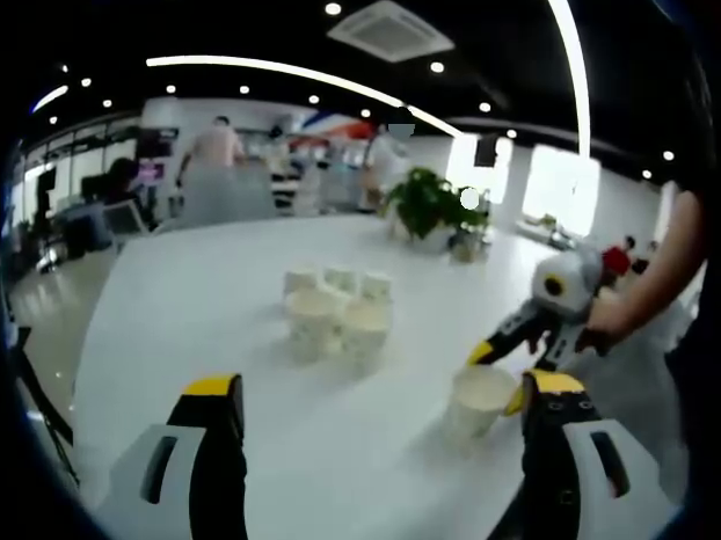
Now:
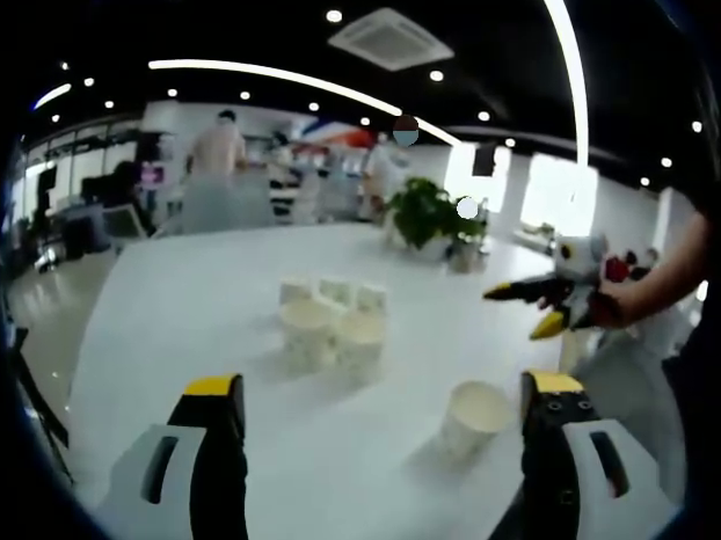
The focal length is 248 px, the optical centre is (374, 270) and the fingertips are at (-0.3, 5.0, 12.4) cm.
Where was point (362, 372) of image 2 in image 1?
[367, 359]
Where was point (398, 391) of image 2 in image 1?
[402, 377]
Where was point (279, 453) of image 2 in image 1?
[285, 443]
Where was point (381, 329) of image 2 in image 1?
[385, 317]
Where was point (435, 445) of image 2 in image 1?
[439, 431]
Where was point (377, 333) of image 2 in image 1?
[382, 320]
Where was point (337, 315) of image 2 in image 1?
[342, 304]
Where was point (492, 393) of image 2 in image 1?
[495, 374]
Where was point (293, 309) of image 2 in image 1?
[298, 299]
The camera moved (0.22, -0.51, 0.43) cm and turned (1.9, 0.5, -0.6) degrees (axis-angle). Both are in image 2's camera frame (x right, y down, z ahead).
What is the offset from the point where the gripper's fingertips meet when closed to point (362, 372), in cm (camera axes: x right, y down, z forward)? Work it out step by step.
Match in image 1: (367, 359)
Lens distortion: small
Without the rotation = (367, 359) rotated by (-1.9, -0.5, 0.6) degrees = (364, 368)
Disparity in y = 368 − 372 = -4 px, too small to triangulate
Depth by eye ≈ 30.7 cm
Right of the camera ≈ -1.6 cm
Down from the camera ≈ 13.4 cm
From the fingertips = (right, down, depth) − fingertips = (-1.6, 13.4, 30.7) − (-0.3, 5.0, 12.4) = (-1.3, 8.4, 18.3) cm
Between the fingers? no
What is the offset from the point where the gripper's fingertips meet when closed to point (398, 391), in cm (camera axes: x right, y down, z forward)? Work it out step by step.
Match in image 1: (402, 377)
Lens distortion: small
Without the rotation = (402, 377) rotated by (-1.9, -0.5, 0.6) degrees = (399, 387)
Disparity in y = 387 − 391 = -4 px, too small to triangulate
Depth by eye ≈ 31.4 cm
Right of the camera ≈ 3.3 cm
Down from the camera ≈ 16.6 cm
From the fingertips = (right, down, depth) − fingertips = (3.3, 16.6, 31.4) − (-0.3, 5.0, 12.4) = (3.6, 11.6, 19.0) cm
Between the fingers? no
